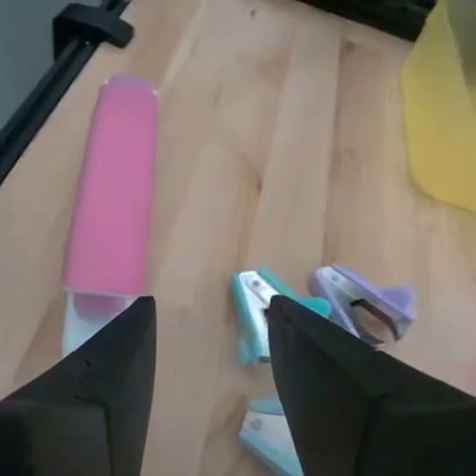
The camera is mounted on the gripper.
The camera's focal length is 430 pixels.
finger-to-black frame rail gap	20.8 centimetres.
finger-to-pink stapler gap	8.4 centimetres.
